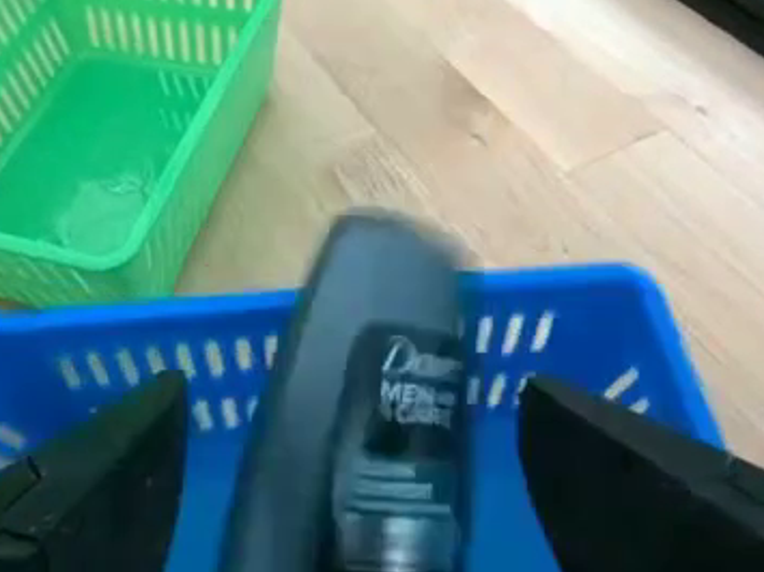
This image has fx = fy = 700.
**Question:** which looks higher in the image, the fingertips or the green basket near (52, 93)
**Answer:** The green basket near (52, 93)

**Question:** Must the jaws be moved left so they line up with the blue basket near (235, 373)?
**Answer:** Yep

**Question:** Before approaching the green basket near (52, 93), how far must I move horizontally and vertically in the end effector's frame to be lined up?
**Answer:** Left 10.7 cm, then up 2.7 cm

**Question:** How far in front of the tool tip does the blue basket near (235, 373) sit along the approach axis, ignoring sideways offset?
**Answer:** 5.7 cm

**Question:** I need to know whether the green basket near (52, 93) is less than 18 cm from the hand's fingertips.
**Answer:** Nope

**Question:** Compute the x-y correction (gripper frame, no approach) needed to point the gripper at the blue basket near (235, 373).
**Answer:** Left 2.1 cm, then down 2.5 cm

